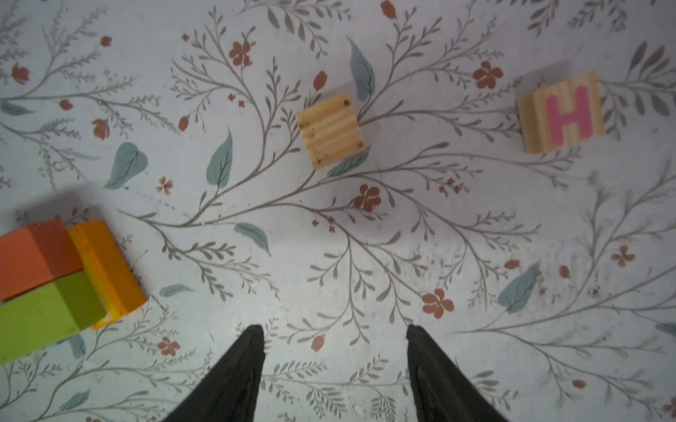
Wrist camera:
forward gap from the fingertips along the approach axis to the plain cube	65 mm
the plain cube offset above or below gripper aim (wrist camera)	up: 64 mm
